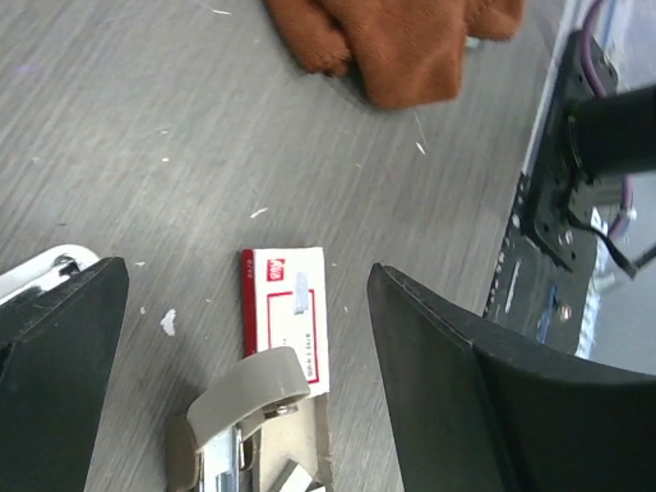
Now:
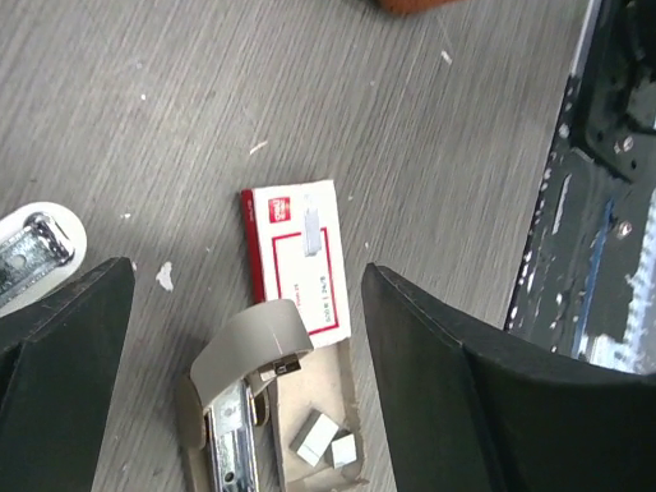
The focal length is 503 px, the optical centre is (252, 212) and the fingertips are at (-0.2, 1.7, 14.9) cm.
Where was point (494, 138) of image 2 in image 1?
[458, 222]
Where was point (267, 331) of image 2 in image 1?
[271, 372]
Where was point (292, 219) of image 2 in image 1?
[286, 279]
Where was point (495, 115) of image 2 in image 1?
[459, 202]
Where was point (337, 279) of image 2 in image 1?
[320, 337]
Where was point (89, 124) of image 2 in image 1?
[117, 179]
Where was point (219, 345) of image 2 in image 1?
[220, 386]
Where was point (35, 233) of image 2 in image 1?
[61, 273]
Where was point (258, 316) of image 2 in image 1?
[262, 358]
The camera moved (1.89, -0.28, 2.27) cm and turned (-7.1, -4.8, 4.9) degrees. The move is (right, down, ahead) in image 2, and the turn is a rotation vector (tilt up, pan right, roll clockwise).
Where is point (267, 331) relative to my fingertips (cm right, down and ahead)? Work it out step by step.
In image 1: (271, 372)
Lens distortion: small
With the camera's turn undone = (271, 372) rotated by (7.1, 4.8, -4.9) degrees = (323, 303)
Parallax in x = 323 - 267 = 56 px
Pixels from centre = 323 - 252 = 71 px
Depth = (focal length * move right - pixels from centre * move ahead) / parallax = (503 * 1.89 - 71 * 2.27) / 56 = (950.67 - 161.17) / 56 = 789.5 / 56 = 14.1 cm
Right of the camera = (x - centre x) * depth / focal length = (267 - 252) * 14.1 / 503 = 0.4 cm
Down from the camera = (y - centre y) * depth / focal length = (331 - 212) * 14.1 / 503 = 3.3 cm
Offset = (right, down, depth) - fingertips = (0.4, 3.3, 14.1) - (-0.2, 1.7, 14.9) = (0.6, 1.6, -0.8) cm
If I closed now, would that point be between the fingertips? yes
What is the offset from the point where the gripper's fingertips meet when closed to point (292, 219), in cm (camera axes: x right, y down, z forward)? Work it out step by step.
In image 1: (286, 279)
Lens distortion: small
With the camera's turn undone = (286, 279) rotated by (7.1, 4.8, -4.9) degrees = (331, 212)
Parallax in x = 331 - 292 = 39 px
Pixels from centre = 331 - 252 = 79 px
Depth = (focal length * move right - pixels from centre * move ahead) / parallax = (503 * 1.89 - 79 * 2.27) / 39 = (950.67 - 179.33) / 39 = 771.34 / 39 = 19.8 cm
Right of the camera = (x - centre x) * depth / focal length = (292 - 252) * 19.8 / 503 = 1.6 cm
Down from the camera = (y - centre y) * depth / focal length = (219 - 212) * 19.8 / 503 = 0.3 cm
Offset = (right, down, depth) - fingertips = (1.6, 0.3, 19.8) - (-0.2, 1.7, 14.9) = (1.8, -1.4, 4.9) cm
If I closed now, would that point be between the fingertips? no
